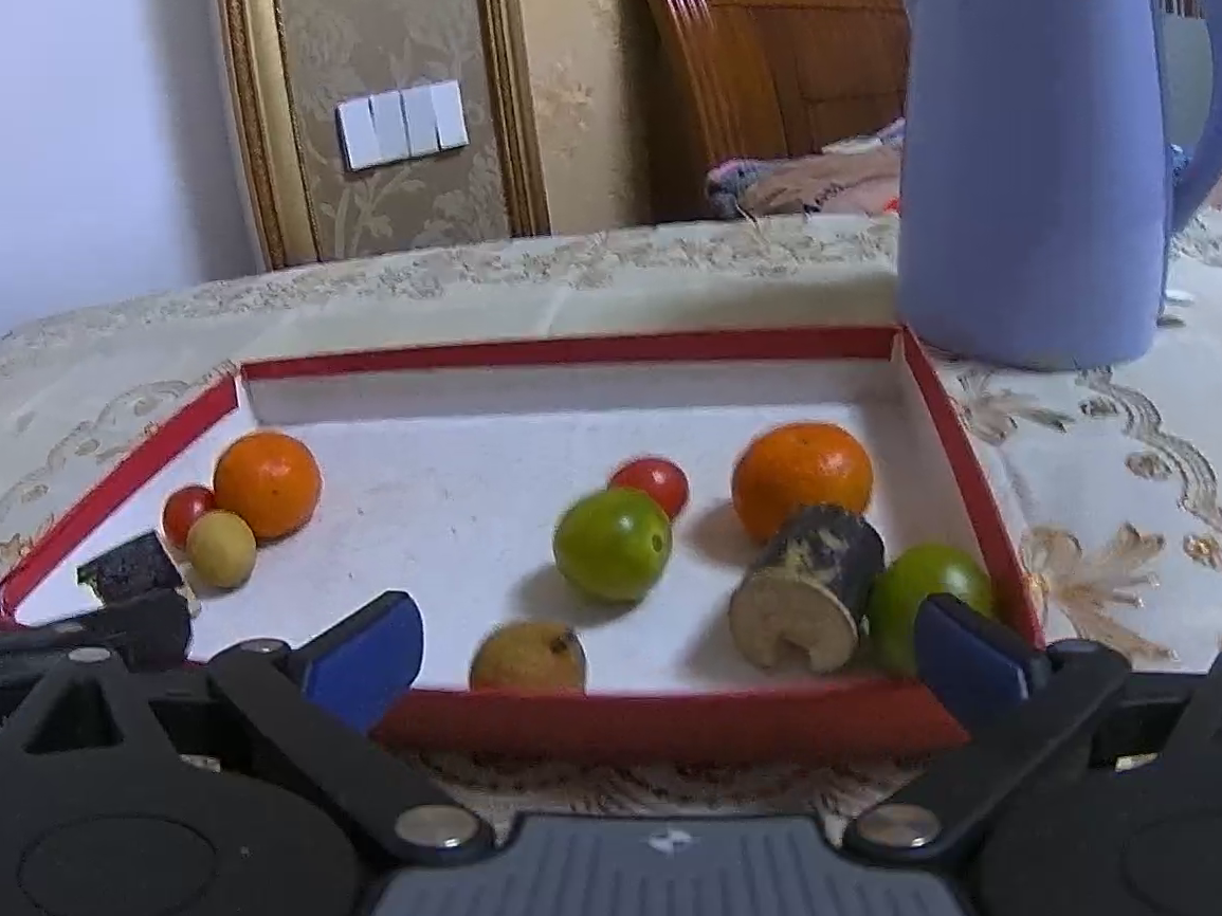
Operator: For a two-finger grasp, how wide is the green tomato at (611, 537)?
Robot: About 0.033 meters
Operator: depth of the tray
Robot: About 0.323 meters
Operator: Would you say the smaller orange at (263, 475) or the blue kettle is farther from the camera?
Robot: The blue kettle
